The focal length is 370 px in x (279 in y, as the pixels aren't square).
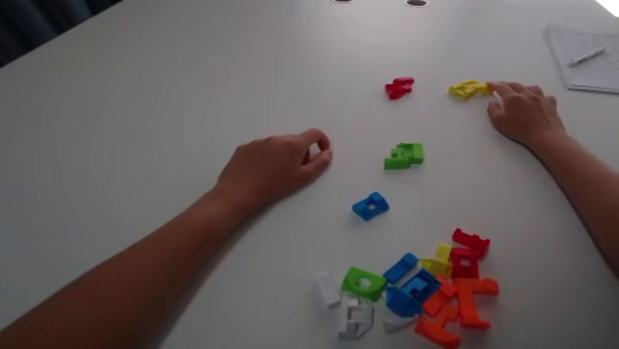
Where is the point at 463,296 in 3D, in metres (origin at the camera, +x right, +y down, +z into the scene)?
(0.140, 0.143, 0.344)

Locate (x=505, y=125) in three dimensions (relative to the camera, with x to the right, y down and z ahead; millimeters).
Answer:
(273, -88, 467)

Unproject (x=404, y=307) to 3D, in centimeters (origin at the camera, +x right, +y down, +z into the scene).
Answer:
(8.3, 14.4, 33.3)

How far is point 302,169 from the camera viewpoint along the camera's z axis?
0.437 metres

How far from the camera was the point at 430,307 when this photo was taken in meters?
0.340

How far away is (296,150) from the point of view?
1.441 ft

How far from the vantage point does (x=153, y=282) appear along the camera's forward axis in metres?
0.374

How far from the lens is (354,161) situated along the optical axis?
47.9 cm

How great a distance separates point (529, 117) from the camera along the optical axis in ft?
1.424

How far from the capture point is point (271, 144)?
44.1 cm

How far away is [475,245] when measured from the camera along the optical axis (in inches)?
14.76

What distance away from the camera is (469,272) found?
0.358 m
